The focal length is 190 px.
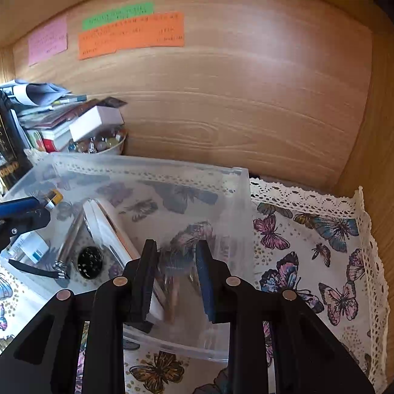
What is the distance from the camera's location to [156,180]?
0.271m

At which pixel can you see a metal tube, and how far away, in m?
[70, 239], 0.170 m

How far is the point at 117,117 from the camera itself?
0.292 metres

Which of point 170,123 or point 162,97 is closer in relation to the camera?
point 162,97

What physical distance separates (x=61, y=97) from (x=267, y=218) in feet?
1.383

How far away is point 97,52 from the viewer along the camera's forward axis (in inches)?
8.87

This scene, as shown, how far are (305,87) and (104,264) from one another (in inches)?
14.07

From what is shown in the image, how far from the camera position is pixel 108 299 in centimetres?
6.0

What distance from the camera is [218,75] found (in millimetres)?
239

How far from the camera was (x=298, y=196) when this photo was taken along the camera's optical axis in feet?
0.815

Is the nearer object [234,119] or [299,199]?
[299,199]

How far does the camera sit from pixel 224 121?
28.6cm

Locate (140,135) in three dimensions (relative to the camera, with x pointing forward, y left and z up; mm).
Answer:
(327, 104, 118)

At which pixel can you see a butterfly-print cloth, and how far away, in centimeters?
(316,242), 20.4 centimeters

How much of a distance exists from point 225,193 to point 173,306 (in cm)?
16.5

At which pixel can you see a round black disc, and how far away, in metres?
[90, 262], 0.151 metres

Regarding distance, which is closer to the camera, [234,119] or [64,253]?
[64,253]

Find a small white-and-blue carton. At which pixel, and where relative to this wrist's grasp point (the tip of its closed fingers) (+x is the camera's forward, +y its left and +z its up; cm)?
(31, 246), offset (1.1, 16.4, -1.5)

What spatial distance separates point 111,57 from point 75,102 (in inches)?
4.20

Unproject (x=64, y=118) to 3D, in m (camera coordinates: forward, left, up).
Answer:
(0.237, 0.218, 0.137)

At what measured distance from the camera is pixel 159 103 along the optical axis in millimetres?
285
